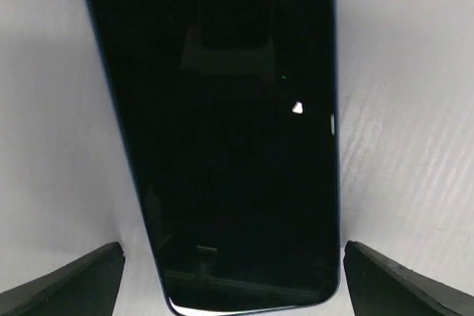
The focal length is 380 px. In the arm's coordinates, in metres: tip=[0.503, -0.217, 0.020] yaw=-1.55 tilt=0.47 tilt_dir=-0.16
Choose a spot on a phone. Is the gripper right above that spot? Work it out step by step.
Phone: at (219, 52)
Going straight down, the gripper lands at: (231, 247)
Offset right in the picture ≈ -0.003 m
Offset up in the picture ≈ 0.072 m
Picture right, in the arm's axes = (cos(yaw), sin(yaw)) = (cos(-1.55), sin(-1.55)) = (0.021, -1.000)
Picture up, in the arm's axes = (-sin(yaw), cos(yaw)) = (1.000, 0.021)
Move = offset right · picture right + offset up · picture up = -0.003 · (0.021, -1.000) + 0.072 · (1.000, 0.021) = (0.072, 0.005) m
Target = tip + move = (0.503, -0.217) + (0.072, 0.005) = (0.575, -0.212) m
Distance to move = √(0.072² + 0.005²) = 0.072 m
Lined up (within 0.02 m)? 0.072 ≥ 0.02, so no
